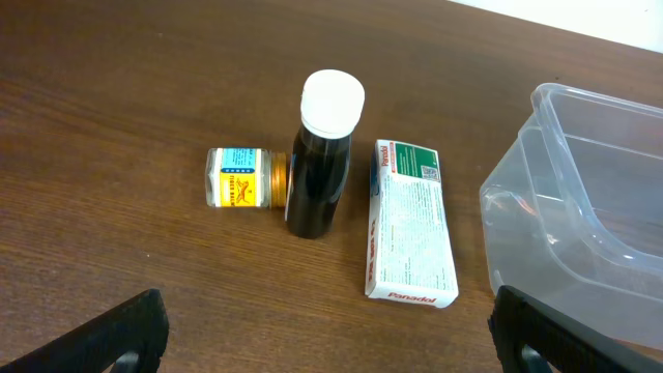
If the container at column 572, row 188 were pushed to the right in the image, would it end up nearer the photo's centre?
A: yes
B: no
B: no
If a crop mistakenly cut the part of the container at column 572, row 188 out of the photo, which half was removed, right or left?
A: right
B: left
A: right
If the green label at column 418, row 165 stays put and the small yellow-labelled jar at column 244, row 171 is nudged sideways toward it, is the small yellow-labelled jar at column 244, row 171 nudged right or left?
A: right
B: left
A: right
